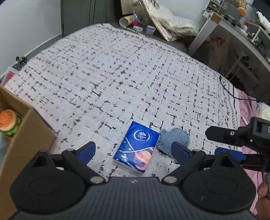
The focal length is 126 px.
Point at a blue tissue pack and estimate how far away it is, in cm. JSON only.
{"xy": [137, 147], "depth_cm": 18.2}
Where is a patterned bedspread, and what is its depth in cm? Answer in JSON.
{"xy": [118, 76], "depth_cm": 28.8}
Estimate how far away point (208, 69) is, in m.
0.391
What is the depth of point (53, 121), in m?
0.200
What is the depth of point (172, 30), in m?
0.528
